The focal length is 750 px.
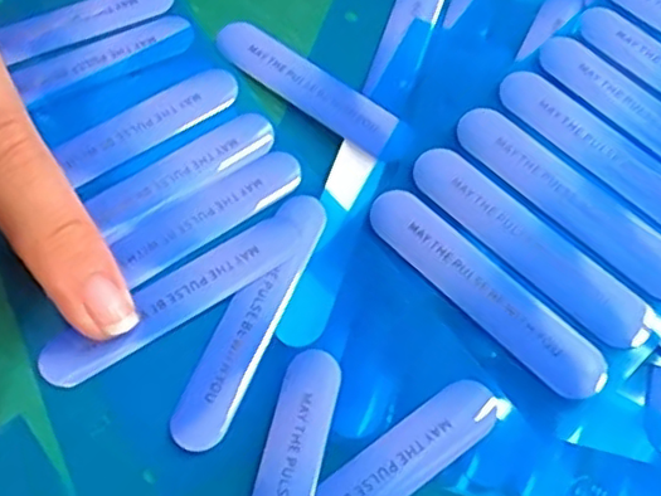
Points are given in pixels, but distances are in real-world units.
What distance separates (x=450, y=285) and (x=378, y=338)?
1.6cm

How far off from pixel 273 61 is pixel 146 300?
0.059 m

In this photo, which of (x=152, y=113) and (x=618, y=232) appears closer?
(x=618, y=232)

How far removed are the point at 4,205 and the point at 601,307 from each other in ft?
0.339

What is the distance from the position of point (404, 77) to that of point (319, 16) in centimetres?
2.6

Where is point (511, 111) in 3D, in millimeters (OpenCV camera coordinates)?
(35, -27, 144)

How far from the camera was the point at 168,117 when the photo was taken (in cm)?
15.4

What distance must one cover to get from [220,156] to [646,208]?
8.2 cm

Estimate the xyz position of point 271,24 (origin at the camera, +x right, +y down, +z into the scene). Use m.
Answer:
(-0.013, -0.050, 0.168)

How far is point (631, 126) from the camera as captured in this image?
0.464 ft

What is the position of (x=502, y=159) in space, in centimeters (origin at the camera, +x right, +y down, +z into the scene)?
(3.3, -1.7, 14.0)

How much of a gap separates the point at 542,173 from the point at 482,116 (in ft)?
0.054

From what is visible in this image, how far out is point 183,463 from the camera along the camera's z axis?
0.421 ft

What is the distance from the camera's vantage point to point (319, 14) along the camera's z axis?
17.1 cm

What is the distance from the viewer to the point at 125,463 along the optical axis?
0.422 ft

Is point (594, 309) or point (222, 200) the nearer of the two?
point (594, 309)

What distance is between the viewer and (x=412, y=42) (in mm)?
165

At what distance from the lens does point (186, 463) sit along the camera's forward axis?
128mm

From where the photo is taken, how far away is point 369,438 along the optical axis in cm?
12.6

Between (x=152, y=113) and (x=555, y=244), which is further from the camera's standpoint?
(x=152, y=113)

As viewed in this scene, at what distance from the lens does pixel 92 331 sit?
13.2 cm
